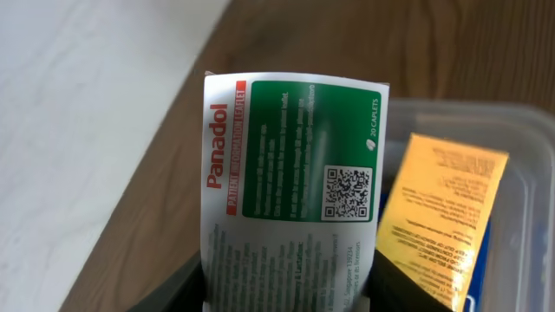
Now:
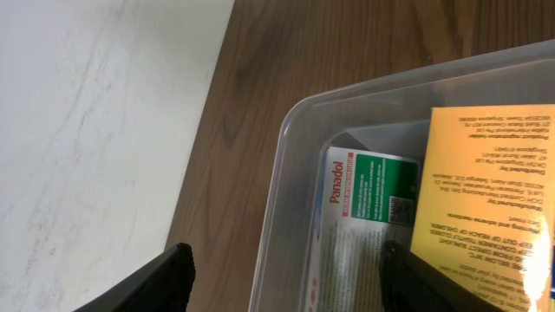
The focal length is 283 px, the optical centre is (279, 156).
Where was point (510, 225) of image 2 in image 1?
[452, 236]
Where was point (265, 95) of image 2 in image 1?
hidden
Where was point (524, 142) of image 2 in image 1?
[474, 177]
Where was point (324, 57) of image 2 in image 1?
[316, 63]
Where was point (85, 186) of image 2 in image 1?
[41, 132]
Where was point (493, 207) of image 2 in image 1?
[443, 221]
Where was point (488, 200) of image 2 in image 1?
[440, 215]
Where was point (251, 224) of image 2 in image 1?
hidden
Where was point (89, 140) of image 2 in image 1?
[56, 84]
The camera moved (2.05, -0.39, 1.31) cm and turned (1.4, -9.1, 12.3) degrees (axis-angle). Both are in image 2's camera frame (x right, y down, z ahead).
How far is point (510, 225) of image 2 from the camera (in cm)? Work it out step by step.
Same point in image 1: (452, 236)
Lens distortion: small
Corrected for the turn = (452, 236) rotated by (-1.4, 9.1, -12.3) degrees = (539, 205)
Disparity in x = 539 - 510 = 29 px
Pixels from centre = 539 - 279 = 260 px
Depth = (focal length * move right - pixels from centre * move ahead) / disparity = (283 * 2.05 - 260 * 1.31) / 29 = (580.15 - 340.6) / 29 = 239.55 / 29 = 8.3 cm
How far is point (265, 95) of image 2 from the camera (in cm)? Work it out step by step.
Same point in image 1: hidden, so can't triangulate
Estimated depth ≈ 34.9 cm
